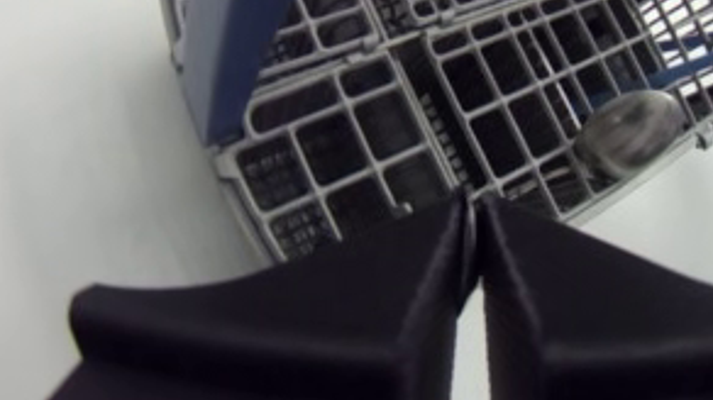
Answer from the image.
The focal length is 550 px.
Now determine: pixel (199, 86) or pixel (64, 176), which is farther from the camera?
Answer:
Pixel (64, 176).
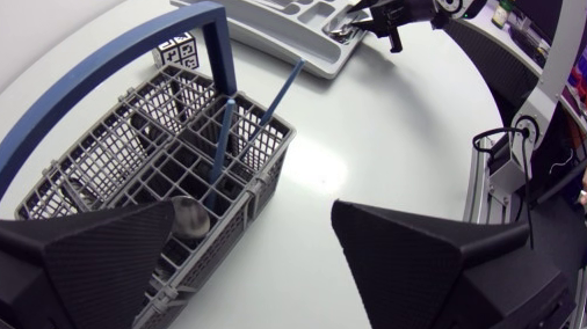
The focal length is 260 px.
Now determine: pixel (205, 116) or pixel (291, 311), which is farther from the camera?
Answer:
Pixel (291, 311).
